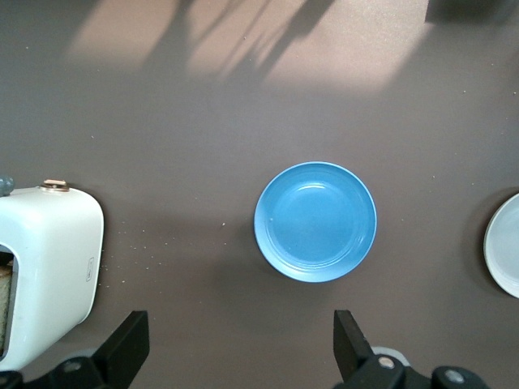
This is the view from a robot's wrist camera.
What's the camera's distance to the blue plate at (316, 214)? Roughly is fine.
Depth: 524 millimeters.
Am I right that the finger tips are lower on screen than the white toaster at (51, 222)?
Yes.
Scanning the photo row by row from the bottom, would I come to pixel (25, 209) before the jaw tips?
No.
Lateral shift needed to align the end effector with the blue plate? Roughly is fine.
100 millimeters right, roughly.
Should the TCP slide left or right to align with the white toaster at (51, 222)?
Left, I think.
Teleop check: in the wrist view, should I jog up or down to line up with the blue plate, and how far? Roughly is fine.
Go 3 millimeters up.
